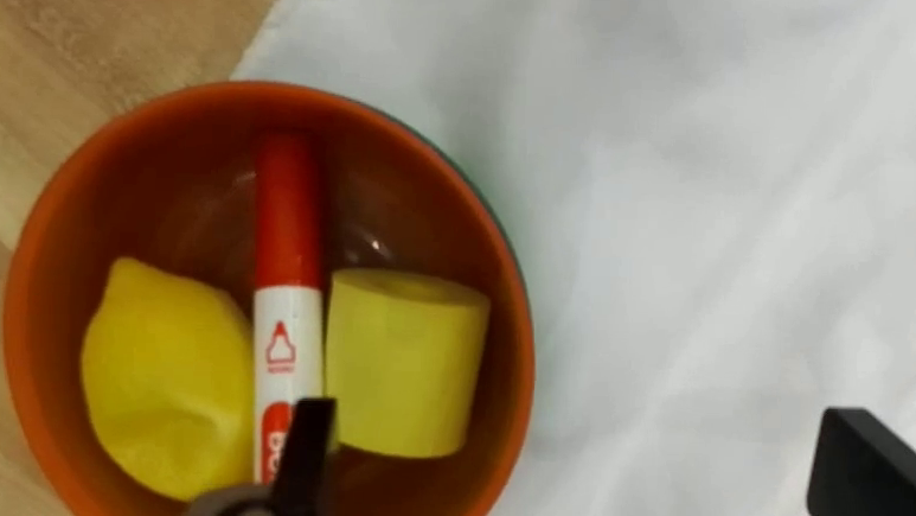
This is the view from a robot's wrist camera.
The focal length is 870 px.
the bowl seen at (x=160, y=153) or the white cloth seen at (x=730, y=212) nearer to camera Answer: Of the white cloth seen at (x=730, y=212) and the bowl seen at (x=160, y=153), the one nearer the lens is the bowl.
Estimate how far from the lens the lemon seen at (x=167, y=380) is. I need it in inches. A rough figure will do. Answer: The lemon seen at (x=167, y=380) has a depth from the camera of 8 in.
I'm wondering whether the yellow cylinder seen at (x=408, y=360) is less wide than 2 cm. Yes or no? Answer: No.
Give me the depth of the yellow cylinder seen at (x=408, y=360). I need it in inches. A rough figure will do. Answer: Measured from the camera, the yellow cylinder seen at (x=408, y=360) is 8 in away.
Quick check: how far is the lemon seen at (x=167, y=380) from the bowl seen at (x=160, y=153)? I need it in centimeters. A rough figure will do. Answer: The lemon seen at (x=167, y=380) and the bowl seen at (x=160, y=153) are 5 cm apart.
